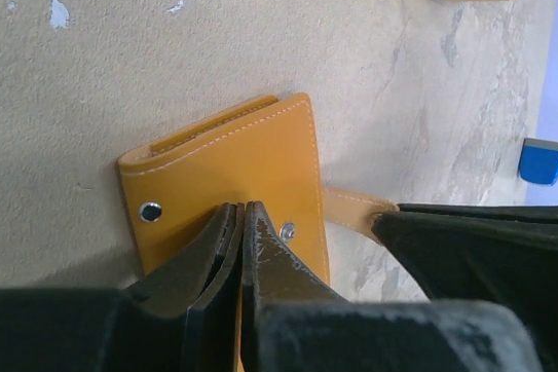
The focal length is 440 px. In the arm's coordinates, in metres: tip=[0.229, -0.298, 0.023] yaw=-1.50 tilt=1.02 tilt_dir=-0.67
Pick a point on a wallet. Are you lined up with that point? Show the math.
Wallet: pixel (235, 164)
Where the gripper would land if lowered straight down: (211, 201)
Offset right in the picture ≈ 0.003 m
Offset up in the picture ≈ 0.014 m
Picture right, in the arm's axes = (cos(yaw), sin(yaw)) = (cos(-1.50), sin(-1.50)) = (0.071, -0.997)
Picture up, in the arm's axes = (-sin(yaw), cos(yaw)) = (0.997, 0.071)
Move = offset right * picture right + offset up * picture up = 0.003 * (0.071, -0.997) + 0.014 * (0.997, 0.071) = (0.014, -0.002) m
Target = tip + move = (0.229, -0.298) + (0.014, -0.002) = (0.243, -0.300) m
Length of the move = sqrt(0.014^2 + (-0.002)^2) = 0.014 m
Lined up (within 0.02 m)? 0.014 < 0.02, so yes
